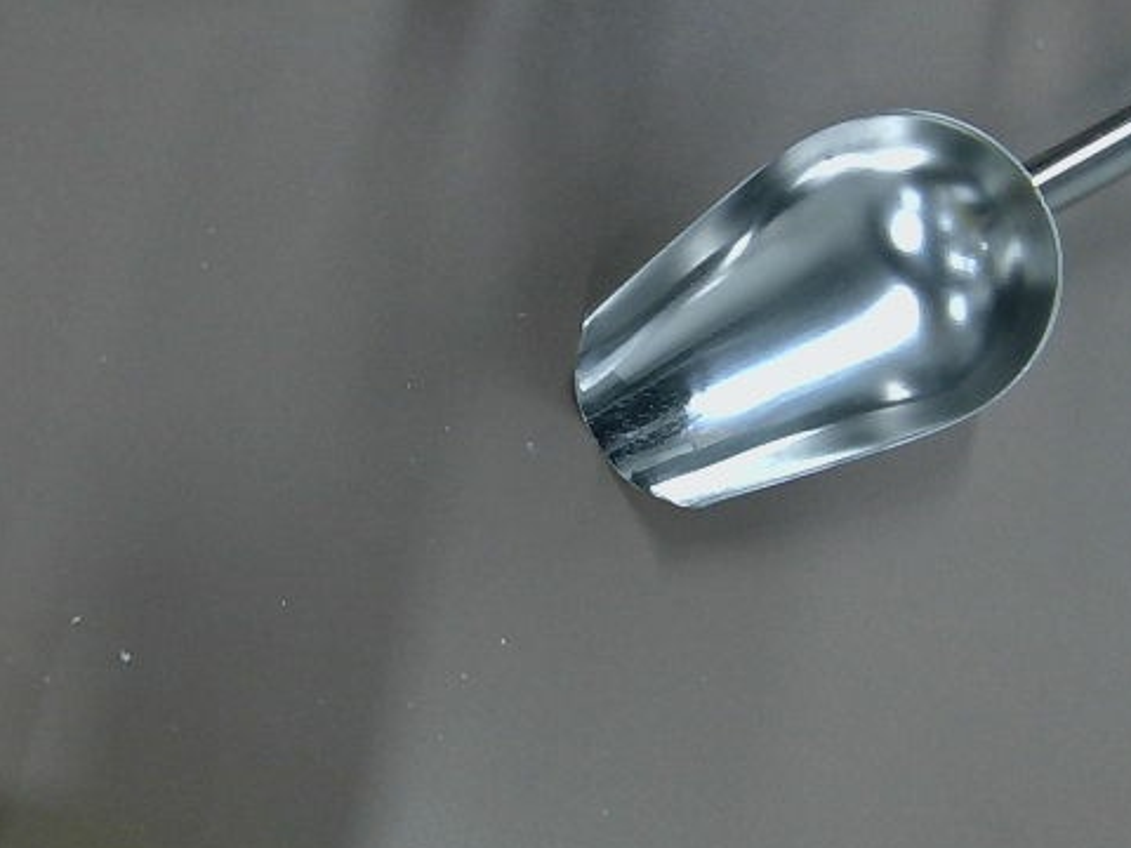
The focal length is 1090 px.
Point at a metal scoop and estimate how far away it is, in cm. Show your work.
Position in the image: (828, 312)
Edge pixels: (889, 113), (991, 405)
Span in pixels = √((991 − 889)² + (405 − 113)²) = 309 px
Physical span ≈ 9.3 cm
Distance = focal length × physical span / span in pixels = 1090 × 9.3 / 309 = 32.8 cm
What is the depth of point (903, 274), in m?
0.341
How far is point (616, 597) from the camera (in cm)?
35.1
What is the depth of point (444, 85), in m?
0.368
